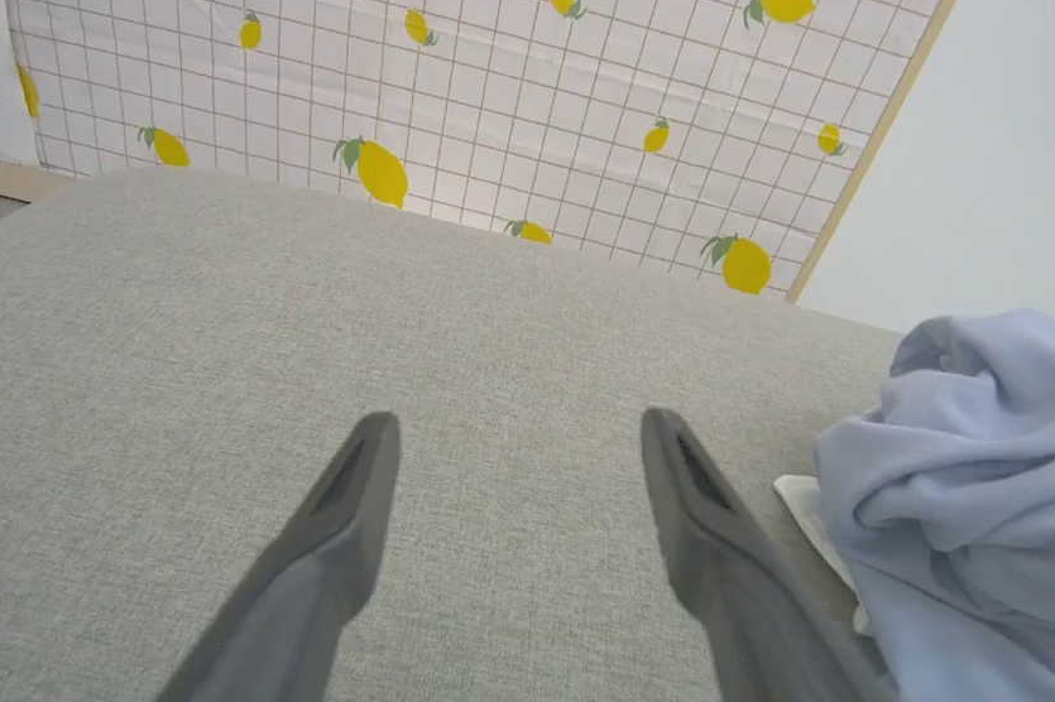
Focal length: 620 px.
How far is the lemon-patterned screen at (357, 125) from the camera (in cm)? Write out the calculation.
Real span ~ 126.3 cm
Endpoints: (36, 125), (886, 125)
Span in pixels = 886 - 36 = 850 px
Distance from the camera = focal length * real span / span in pixels = 620 * 126.3 / 850 = 92.1 cm
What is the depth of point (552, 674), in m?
0.191
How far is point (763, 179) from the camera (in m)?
0.885
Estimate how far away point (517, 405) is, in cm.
28.2
